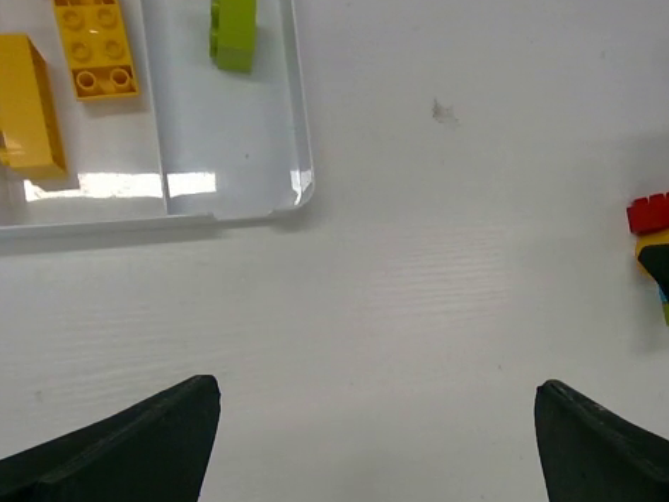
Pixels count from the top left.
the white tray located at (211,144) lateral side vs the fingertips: left
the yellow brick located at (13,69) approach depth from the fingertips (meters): 0.18
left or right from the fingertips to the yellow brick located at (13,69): left
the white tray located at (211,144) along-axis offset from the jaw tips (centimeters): 20
